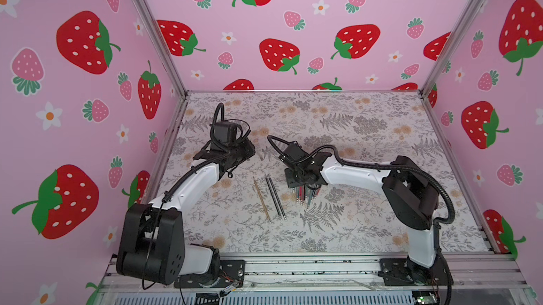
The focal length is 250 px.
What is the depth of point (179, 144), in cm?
105.0
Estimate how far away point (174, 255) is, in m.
0.433
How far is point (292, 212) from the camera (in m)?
0.873
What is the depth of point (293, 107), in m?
1.181
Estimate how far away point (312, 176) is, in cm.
66.4
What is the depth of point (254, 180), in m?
0.951
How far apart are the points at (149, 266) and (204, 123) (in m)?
0.747
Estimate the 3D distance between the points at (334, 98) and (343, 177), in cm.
66.9
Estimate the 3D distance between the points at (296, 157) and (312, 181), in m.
0.088
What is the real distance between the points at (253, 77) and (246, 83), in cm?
5.0
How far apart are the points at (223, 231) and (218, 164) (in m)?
0.347
